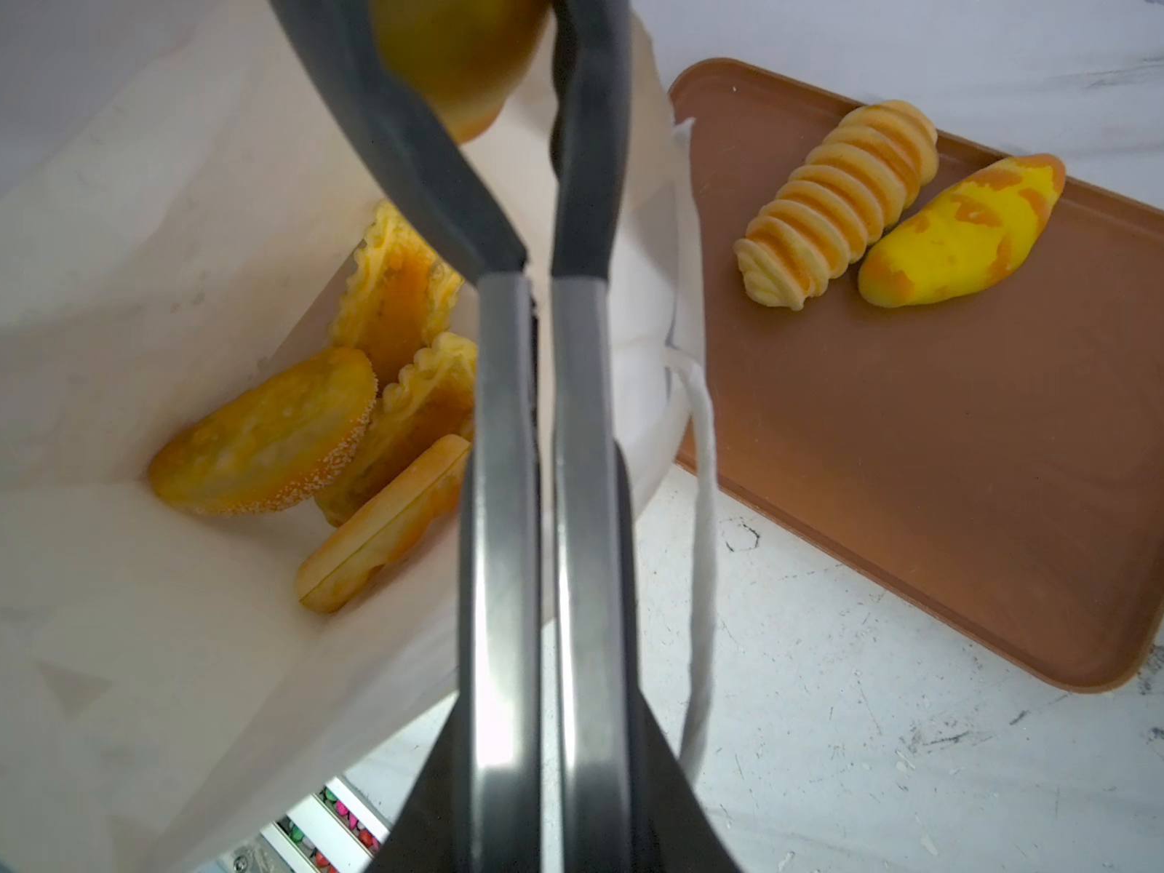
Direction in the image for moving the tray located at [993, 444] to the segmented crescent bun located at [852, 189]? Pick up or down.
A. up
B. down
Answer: A
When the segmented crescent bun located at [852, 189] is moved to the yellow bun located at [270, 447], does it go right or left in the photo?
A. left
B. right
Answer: A
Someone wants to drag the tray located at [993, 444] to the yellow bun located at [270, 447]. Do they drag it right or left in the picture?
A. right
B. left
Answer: B
